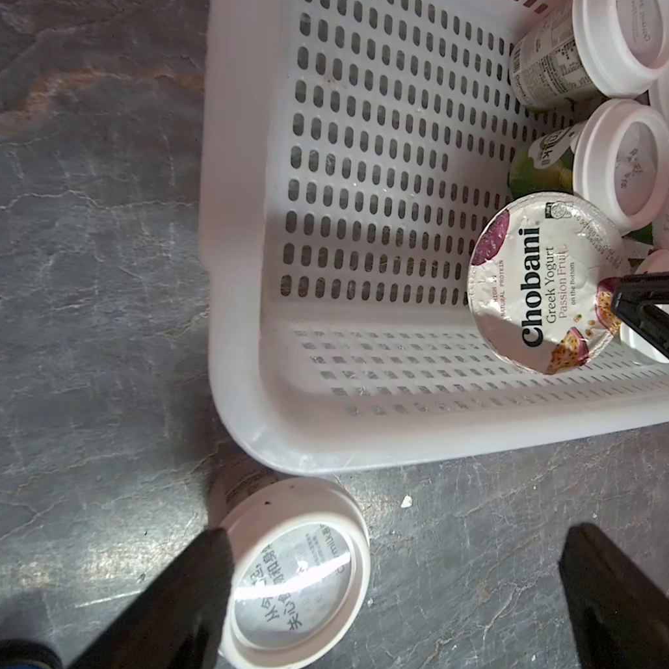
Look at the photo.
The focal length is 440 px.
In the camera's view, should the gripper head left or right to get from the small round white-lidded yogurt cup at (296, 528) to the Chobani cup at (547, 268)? right
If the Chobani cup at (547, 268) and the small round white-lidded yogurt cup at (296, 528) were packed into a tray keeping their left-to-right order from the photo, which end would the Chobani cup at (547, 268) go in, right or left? right
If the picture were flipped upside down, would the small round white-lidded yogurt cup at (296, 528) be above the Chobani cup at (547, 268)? yes
